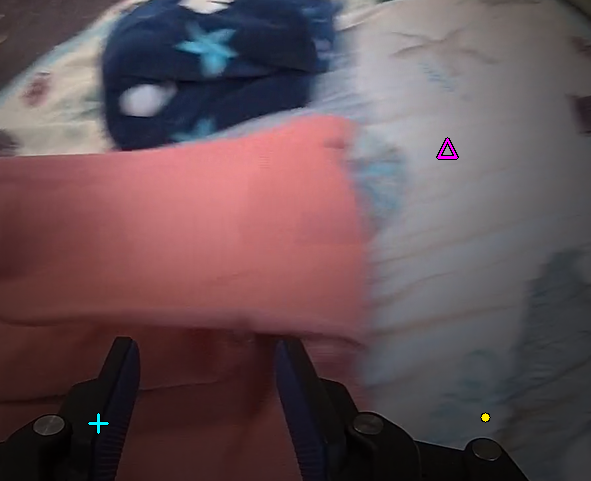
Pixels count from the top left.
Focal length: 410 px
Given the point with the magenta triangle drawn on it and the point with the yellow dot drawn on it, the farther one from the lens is the point with the magenta triangle drawn on it.
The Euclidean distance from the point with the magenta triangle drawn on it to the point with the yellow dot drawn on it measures 17.1 centimeters.
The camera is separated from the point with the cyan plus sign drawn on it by 7.3 centimeters.
